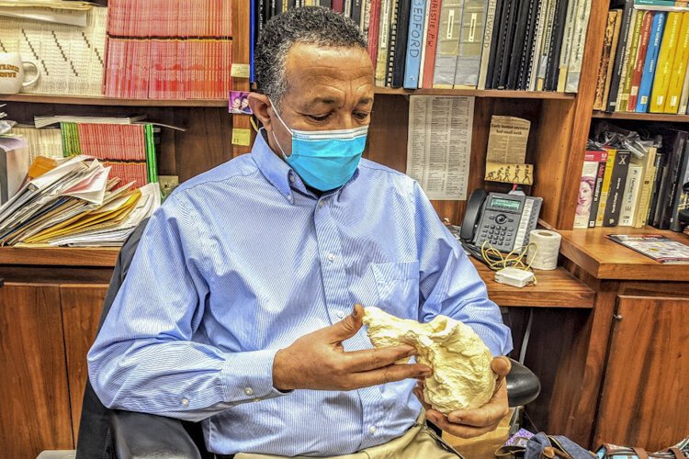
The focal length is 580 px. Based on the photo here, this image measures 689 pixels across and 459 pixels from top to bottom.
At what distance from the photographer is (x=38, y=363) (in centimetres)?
170

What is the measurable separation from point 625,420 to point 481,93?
3.56ft

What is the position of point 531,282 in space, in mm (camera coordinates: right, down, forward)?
(550, 156, 1715)

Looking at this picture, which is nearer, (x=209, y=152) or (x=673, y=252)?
(x=673, y=252)

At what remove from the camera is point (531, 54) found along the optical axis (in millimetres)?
1801

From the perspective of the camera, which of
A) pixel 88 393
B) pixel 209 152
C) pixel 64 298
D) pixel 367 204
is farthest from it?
pixel 209 152

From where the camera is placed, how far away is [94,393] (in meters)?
1.08

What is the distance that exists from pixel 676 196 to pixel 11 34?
2193 mm

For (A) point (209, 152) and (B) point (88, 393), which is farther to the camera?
(A) point (209, 152)

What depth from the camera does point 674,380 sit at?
172 centimetres

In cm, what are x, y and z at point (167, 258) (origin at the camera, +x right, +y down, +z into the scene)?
(-34, 6, 111)

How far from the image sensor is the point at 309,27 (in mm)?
1146

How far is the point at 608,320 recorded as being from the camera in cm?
169

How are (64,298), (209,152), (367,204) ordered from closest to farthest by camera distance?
(367,204) → (64,298) → (209,152)

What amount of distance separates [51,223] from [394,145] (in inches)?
44.7

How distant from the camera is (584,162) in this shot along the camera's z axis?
190 centimetres

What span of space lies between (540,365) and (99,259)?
150cm

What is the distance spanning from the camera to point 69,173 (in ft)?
5.53

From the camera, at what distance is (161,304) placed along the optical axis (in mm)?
1072

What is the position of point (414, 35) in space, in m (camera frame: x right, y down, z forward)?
(0.21, -0.59, 1.75)

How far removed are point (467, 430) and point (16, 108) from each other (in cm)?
179

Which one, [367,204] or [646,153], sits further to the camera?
[646,153]

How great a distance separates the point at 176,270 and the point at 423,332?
49 cm
